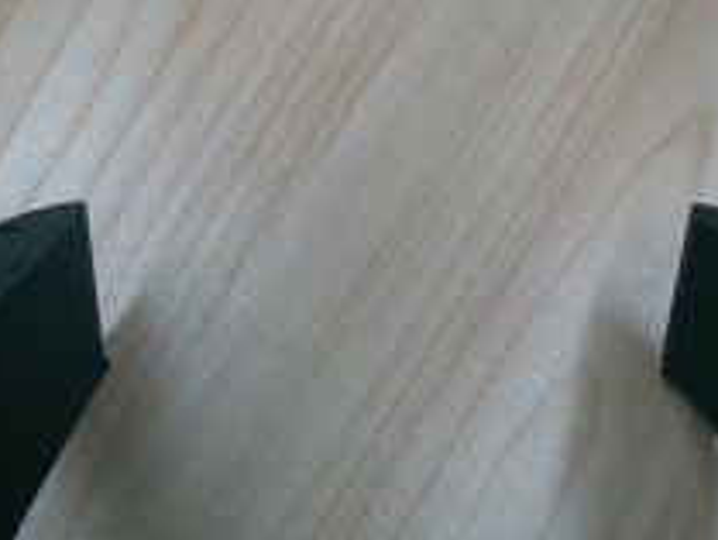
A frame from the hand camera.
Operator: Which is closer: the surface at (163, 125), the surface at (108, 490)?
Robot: In the comparison between the surface at (163, 125) and the surface at (108, 490), the closer to the camera is the surface at (108, 490).
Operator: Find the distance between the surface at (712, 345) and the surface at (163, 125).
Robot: Straight-line distance, the surface at (712, 345) to the surface at (163, 125): 3.3 in.
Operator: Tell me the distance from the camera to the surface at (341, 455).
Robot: The surface at (341, 455) sits 3.9 in from the camera.
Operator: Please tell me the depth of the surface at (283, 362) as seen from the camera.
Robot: Judging by eye, the surface at (283, 362) is 4.0 in from the camera.
